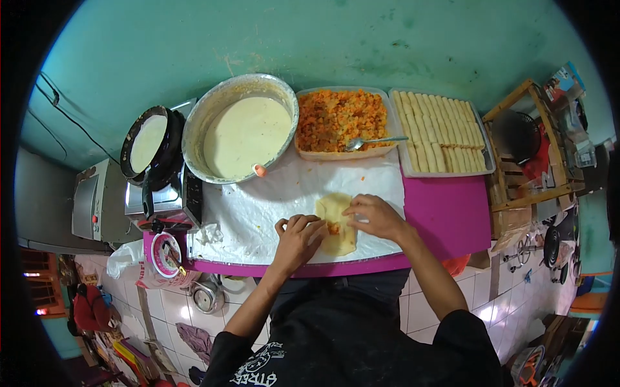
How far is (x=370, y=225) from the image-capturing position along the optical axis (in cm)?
41.4

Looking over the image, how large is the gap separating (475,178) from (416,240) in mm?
378

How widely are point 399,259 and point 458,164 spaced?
346mm

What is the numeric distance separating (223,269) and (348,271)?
33.8 centimetres

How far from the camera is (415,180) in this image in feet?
1.661

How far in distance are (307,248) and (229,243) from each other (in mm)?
225

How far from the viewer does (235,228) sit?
1.575 feet

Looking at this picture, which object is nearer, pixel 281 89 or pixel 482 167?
pixel 281 89

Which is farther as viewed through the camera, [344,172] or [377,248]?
[344,172]

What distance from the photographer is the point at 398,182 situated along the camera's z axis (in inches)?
20.20

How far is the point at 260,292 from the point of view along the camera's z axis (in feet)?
1.228

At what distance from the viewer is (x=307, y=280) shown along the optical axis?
0.517 metres

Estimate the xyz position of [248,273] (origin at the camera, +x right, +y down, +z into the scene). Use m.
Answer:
(-0.189, 0.210, 0.484)

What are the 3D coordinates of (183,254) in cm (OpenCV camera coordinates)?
(-40.4, 17.4, 47.5)

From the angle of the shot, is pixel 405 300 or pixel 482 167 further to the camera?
pixel 405 300

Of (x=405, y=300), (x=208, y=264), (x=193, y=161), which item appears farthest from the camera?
(x=405, y=300)

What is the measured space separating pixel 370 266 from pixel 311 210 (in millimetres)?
208

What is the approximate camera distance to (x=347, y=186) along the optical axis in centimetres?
51.6

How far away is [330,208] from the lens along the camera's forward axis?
1.653 ft

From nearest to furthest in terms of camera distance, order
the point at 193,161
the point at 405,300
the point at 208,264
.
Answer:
the point at 193,161 < the point at 208,264 < the point at 405,300

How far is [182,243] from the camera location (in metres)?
0.484

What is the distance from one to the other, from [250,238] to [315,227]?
18.0 cm

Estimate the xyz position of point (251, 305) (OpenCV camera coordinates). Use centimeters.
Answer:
(-14.2, 23.2, 35.8)
